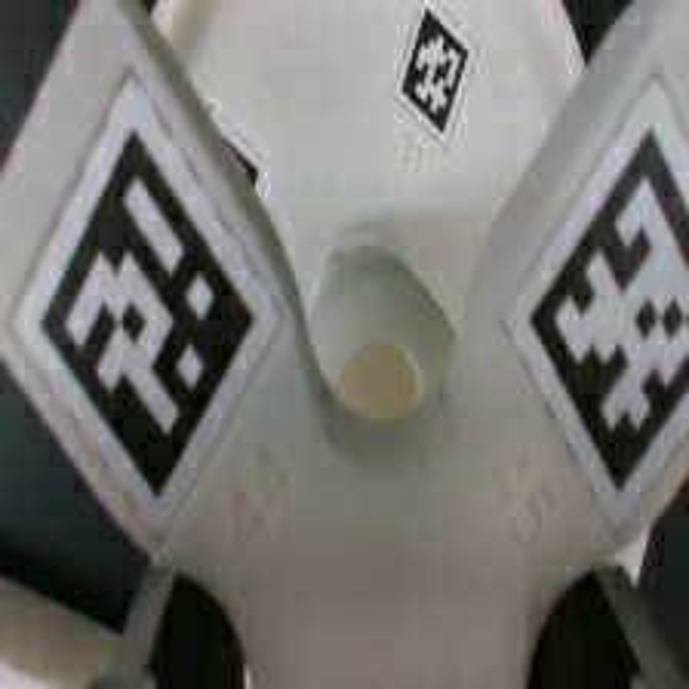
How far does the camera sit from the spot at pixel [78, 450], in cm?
approx. 6.5 cm
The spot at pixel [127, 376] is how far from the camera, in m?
approx. 0.063 m
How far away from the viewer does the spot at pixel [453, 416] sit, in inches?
approx. 2.6 in
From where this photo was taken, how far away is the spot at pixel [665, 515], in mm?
approx. 221 mm
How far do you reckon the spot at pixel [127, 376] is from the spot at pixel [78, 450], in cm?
approx. 0.9 cm
